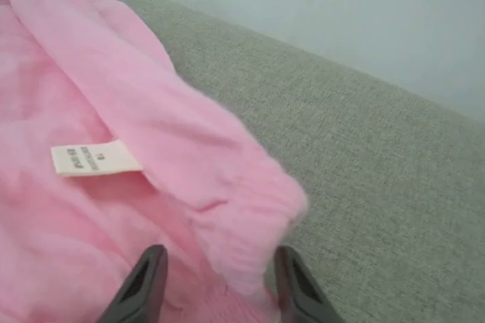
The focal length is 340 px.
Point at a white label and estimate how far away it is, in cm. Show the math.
Position in the image: (96, 159)
Endpoints: (54, 163), (132, 155)
Apparent size = sqrt((132 - 54)^2 + (163 - 155)^2) = 78 px
Real size: about 3.0 cm
Depth = focal length * real size / apparent size = 340 * 3.0 / 78 = 13.1 cm
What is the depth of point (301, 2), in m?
0.364
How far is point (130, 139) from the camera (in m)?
0.145
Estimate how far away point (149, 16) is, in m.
0.258
